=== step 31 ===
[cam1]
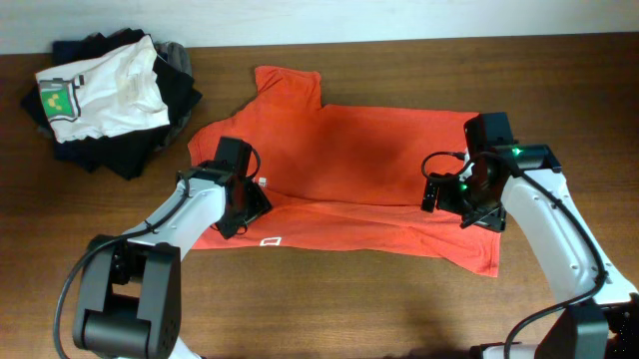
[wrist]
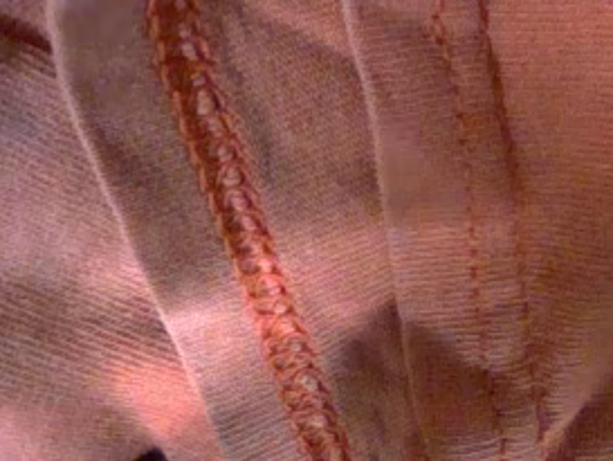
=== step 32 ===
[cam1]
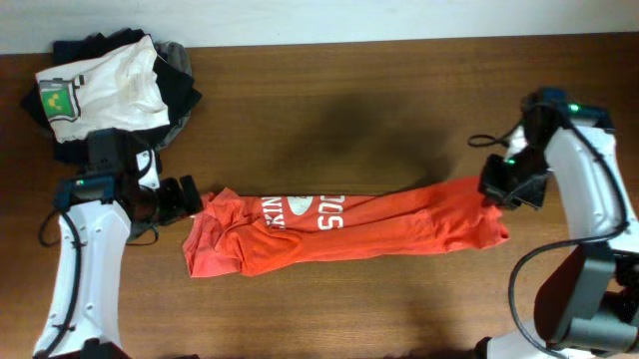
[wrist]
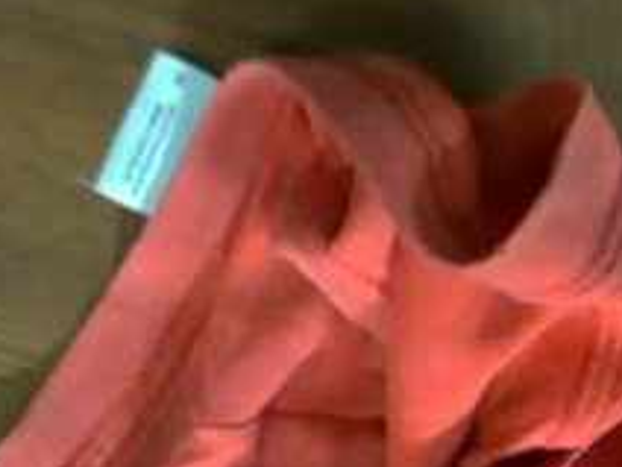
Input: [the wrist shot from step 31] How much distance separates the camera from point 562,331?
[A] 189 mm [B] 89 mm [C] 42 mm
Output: B
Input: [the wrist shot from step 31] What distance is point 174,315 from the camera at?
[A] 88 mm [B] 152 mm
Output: A
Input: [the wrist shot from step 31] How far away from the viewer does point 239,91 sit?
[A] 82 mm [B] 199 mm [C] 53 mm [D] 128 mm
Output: A
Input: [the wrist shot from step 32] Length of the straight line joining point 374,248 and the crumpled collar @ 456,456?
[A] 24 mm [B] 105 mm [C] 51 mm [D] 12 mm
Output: C
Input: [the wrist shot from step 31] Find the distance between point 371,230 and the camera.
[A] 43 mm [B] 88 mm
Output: B
